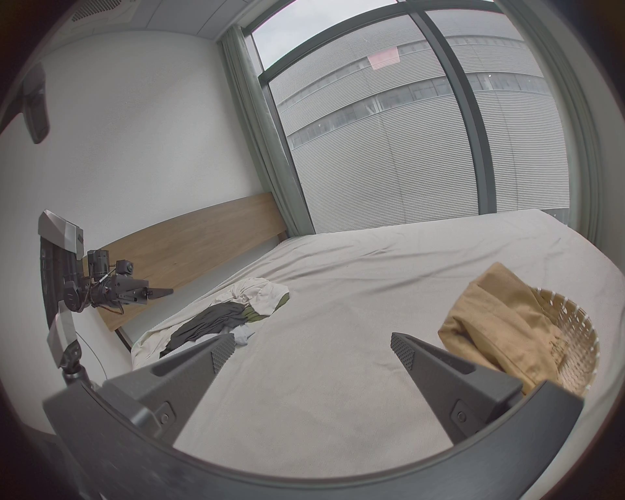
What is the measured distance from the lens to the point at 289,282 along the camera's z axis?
28.47 inches

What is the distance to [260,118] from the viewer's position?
3.770 feet

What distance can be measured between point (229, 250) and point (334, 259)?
74.0cm

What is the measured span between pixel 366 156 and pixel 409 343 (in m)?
1.294

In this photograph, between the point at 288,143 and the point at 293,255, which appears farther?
the point at 288,143

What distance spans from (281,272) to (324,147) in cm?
103.4

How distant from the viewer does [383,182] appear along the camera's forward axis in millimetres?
1102

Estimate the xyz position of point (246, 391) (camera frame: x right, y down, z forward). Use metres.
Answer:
(-0.145, 0.310, 0.289)

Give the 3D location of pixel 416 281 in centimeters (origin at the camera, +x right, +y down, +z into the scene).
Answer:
(31.9, 9.3, 45.8)

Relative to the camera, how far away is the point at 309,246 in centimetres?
114.0

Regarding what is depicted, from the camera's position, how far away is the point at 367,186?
1173 millimetres

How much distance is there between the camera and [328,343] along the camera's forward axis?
368mm

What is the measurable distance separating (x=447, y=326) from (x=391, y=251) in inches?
22.22

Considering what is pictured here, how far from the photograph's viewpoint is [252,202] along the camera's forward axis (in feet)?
4.263

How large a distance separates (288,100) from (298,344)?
1.745 metres

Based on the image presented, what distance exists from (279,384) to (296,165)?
1.519 meters

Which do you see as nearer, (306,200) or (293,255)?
(293,255)

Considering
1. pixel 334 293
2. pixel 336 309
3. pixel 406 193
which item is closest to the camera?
pixel 336 309

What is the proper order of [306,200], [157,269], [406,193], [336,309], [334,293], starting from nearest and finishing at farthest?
1. [336,309]
2. [334,293]
3. [157,269]
4. [406,193]
5. [306,200]

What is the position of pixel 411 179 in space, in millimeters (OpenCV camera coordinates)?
(682, -484, 1002)

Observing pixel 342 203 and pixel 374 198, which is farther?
pixel 342 203

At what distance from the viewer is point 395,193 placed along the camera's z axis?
3.579 feet

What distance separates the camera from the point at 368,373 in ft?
0.867
